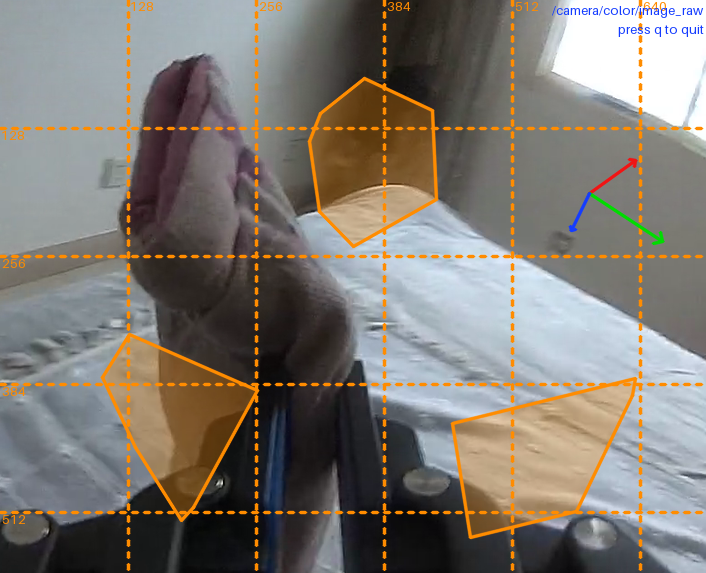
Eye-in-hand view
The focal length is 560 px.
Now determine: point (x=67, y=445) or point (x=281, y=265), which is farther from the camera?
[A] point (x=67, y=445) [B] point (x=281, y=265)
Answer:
A
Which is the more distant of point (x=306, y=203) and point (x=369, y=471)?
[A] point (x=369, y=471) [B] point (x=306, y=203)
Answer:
B
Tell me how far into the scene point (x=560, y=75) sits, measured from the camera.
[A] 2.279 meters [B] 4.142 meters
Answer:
A
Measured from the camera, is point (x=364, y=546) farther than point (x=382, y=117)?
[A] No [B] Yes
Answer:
A
